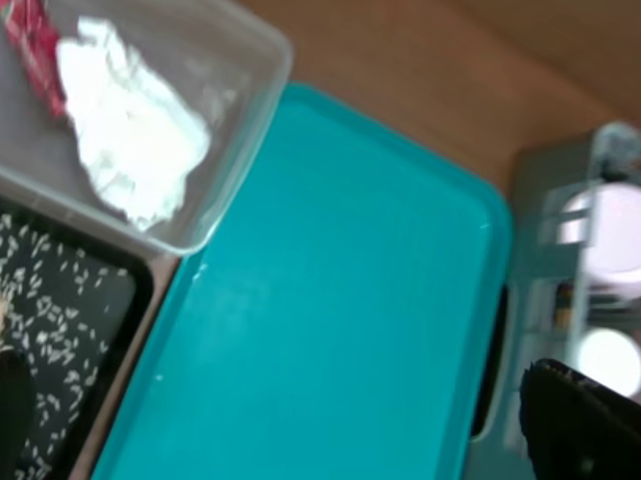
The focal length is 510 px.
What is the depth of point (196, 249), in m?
0.329
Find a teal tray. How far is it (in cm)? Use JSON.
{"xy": [307, 376], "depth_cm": 44.4}
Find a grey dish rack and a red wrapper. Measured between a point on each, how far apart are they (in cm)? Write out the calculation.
Grey dish rack: at (550, 307), depth ~ 46.7 cm
Red wrapper: at (32, 33), depth ~ 38.4 cm
Offset across the image ~ 48.9 cm
Depth offset = 46.7 - 38.4 = 8.3 cm
Distance = sqrt(offset across the image**2 + depth offset**2) = sqrt(48.9**2 + 8.3**2) = 49.6 cm
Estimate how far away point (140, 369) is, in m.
0.395
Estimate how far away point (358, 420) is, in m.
0.451
